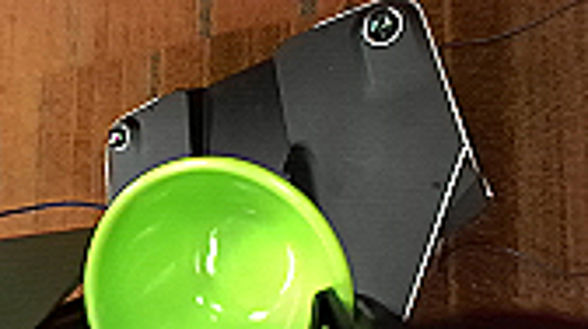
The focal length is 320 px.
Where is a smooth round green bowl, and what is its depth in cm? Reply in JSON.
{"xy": [215, 253], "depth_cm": 17.0}
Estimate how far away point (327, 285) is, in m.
0.15
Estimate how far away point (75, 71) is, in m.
1.10
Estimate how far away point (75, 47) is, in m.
1.11
